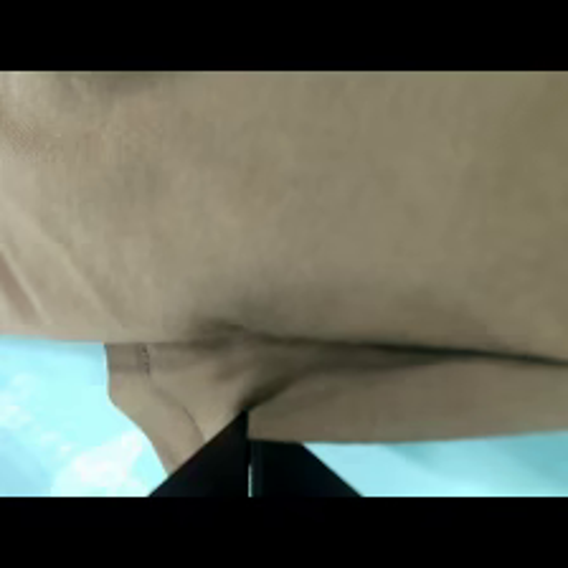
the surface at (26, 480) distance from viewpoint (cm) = 31.4
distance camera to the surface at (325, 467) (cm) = 14.5
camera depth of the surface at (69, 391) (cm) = 24.4
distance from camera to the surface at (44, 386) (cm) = 25.5
